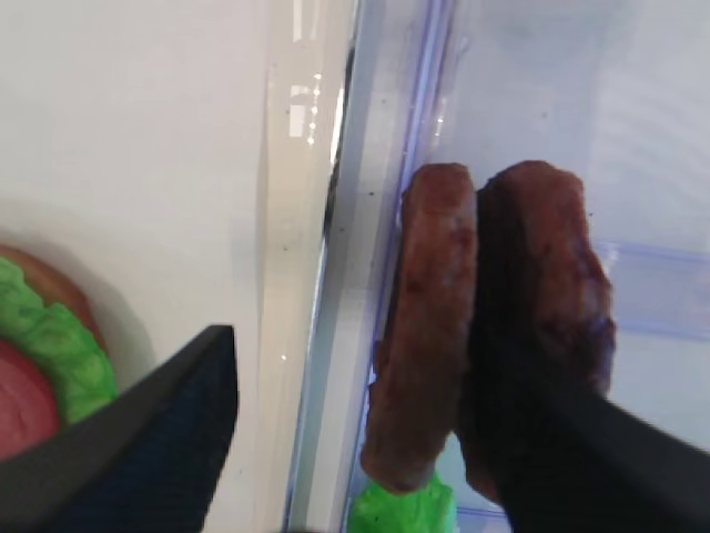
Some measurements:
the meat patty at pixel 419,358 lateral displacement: 0.013 meters to the right.
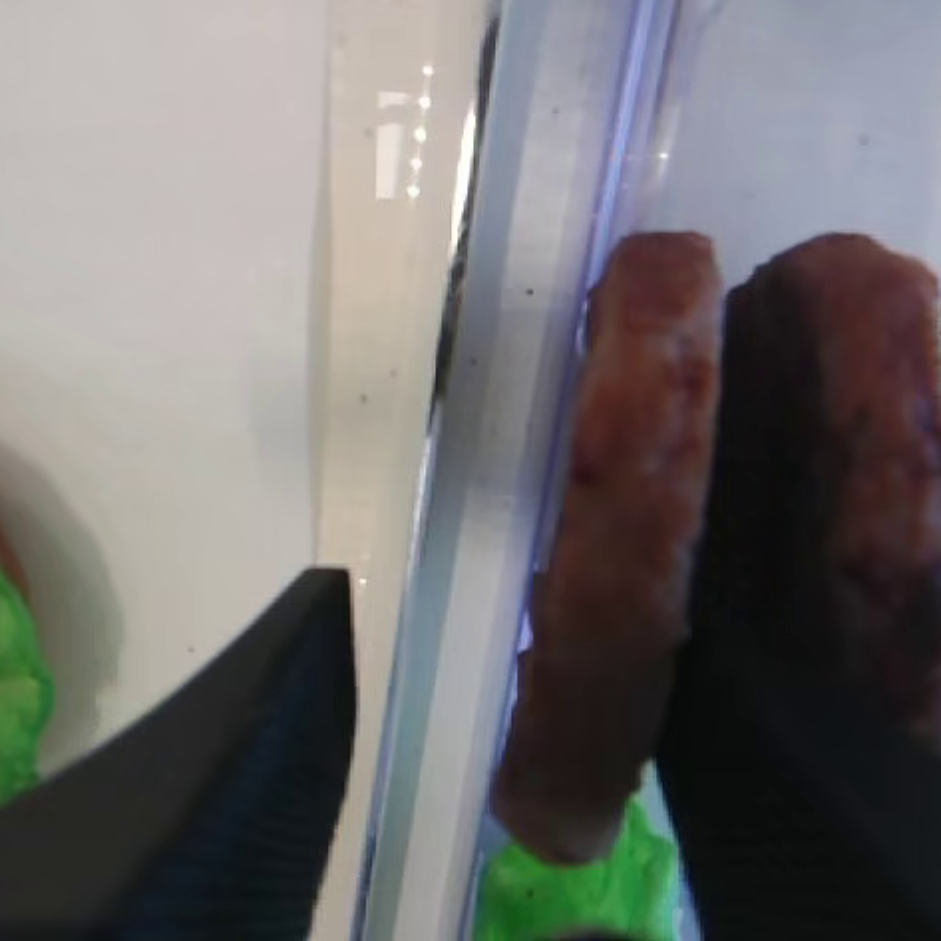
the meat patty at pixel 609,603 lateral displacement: 0.011 meters to the right.
